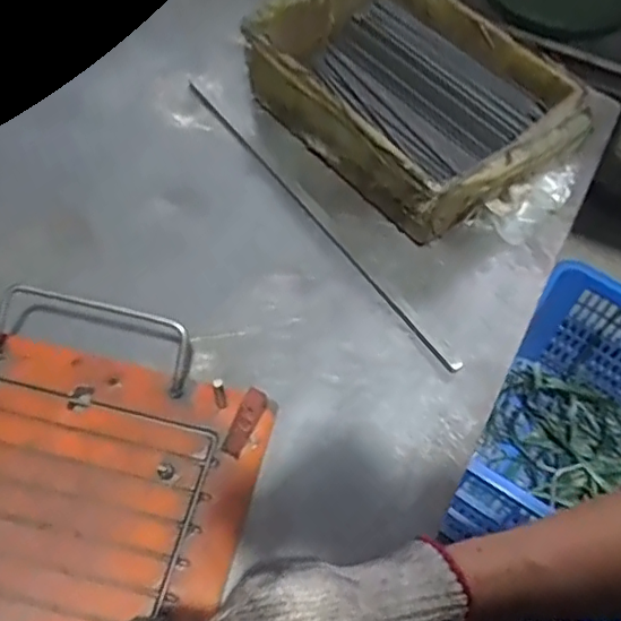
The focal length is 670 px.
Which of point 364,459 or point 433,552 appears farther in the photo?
point 364,459

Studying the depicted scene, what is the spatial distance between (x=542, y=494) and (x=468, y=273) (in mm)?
737

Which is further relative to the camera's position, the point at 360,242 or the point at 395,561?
the point at 360,242

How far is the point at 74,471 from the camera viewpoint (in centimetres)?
41.9

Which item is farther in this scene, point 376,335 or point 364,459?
point 376,335

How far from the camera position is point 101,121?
59.3cm

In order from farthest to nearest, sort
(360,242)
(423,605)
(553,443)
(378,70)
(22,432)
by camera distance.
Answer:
(553,443), (378,70), (360,242), (22,432), (423,605)

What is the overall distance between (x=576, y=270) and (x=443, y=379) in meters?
0.674

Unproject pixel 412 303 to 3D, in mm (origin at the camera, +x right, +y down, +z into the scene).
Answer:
(78, -5, 506)

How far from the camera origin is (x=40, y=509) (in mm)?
406

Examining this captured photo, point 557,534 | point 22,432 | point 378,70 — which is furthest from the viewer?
point 378,70

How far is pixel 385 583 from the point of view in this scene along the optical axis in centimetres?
31.4

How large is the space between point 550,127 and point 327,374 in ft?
0.854

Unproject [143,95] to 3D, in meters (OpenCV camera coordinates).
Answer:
(-0.154, -0.198, 0.623)

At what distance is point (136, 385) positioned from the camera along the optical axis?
456 millimetres

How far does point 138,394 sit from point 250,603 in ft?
0.655

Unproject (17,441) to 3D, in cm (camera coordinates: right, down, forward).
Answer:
(-18.6, 8.3, 42.9)

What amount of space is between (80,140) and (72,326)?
0.577ft

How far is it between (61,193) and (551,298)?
85.7 cm

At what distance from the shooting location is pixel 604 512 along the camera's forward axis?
0.361 meters

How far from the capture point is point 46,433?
0.432 m

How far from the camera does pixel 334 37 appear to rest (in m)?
0.644

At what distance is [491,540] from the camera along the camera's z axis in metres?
0.337
